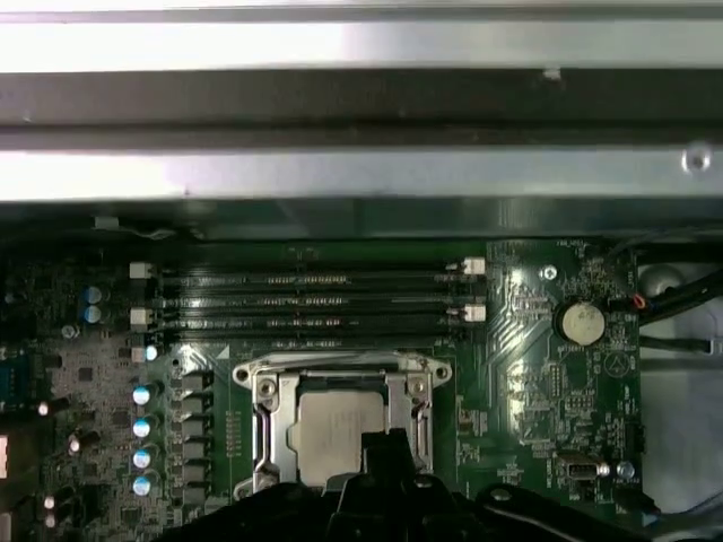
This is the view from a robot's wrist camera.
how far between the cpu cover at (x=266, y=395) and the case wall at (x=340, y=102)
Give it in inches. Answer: about 7 in
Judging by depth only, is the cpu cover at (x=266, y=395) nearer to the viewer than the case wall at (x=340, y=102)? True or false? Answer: false
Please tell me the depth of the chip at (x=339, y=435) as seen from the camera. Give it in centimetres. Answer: about 20 cm
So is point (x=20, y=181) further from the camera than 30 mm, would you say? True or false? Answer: true
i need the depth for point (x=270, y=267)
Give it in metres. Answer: about 0.21 m
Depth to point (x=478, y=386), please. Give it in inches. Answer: about 8 in
